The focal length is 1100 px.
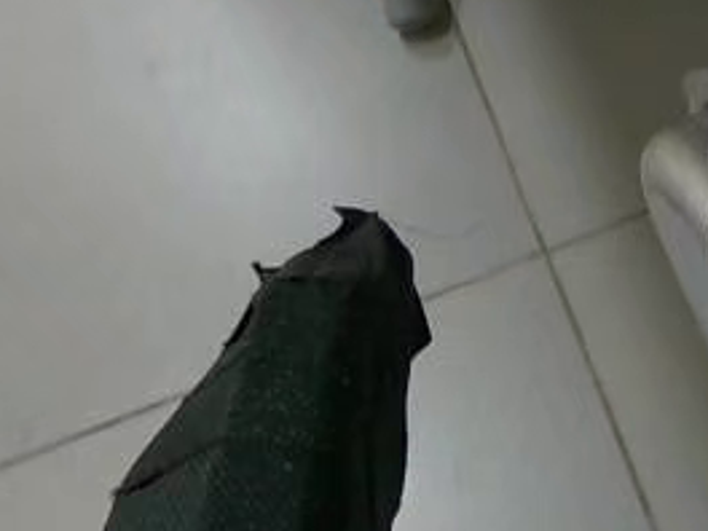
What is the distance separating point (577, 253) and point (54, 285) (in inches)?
11.39

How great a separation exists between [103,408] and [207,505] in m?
0.547

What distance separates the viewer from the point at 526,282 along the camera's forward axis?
0.546 metres

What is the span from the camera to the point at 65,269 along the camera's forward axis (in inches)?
24.98

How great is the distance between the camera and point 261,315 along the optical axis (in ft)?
0.268

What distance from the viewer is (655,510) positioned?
0.490 metres

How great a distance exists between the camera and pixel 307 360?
0.077 metres

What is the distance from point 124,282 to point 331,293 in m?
0.549

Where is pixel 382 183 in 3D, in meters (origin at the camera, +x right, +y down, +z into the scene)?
(0.016, -0.044, 0.588)

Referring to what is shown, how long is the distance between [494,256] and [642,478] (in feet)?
0.430

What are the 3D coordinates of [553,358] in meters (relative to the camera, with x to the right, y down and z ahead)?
(0.097, 0.044, 0.530)

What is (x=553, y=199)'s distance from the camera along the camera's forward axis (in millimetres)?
548

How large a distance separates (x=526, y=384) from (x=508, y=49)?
179 millimetres

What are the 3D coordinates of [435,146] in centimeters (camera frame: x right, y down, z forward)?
(4.4, -6.4, 58.5)

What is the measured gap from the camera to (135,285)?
616 millimetres

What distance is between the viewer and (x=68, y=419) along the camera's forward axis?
603 millimetres

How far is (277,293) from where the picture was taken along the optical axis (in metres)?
0.083
